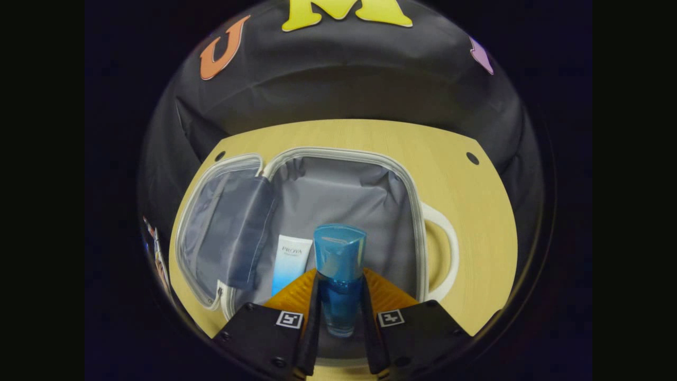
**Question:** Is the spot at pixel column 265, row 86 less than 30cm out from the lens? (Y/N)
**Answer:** N

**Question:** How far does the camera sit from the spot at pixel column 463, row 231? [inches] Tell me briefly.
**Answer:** The estimated depth of the spot at pixel column 463, row 231 from the camera is 9.8in.

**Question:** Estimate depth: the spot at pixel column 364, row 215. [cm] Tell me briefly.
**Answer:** The spot at pixel column 364, row 215 is at a depth of 27.3cm.

